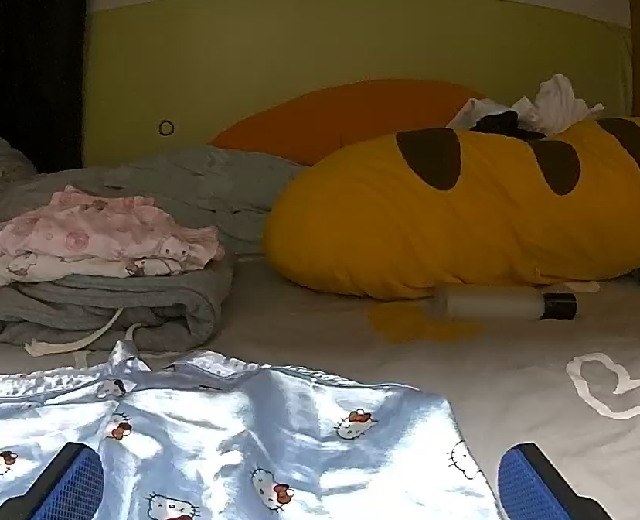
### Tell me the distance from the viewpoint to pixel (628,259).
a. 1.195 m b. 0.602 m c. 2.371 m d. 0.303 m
b

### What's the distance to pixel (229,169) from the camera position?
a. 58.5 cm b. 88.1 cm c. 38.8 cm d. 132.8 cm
b

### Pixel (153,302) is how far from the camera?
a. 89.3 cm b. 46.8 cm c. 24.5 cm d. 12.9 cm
b

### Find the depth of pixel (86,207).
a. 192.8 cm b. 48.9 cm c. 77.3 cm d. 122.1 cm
b

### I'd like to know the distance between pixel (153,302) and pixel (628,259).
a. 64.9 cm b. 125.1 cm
a

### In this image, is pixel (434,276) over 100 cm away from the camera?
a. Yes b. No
b

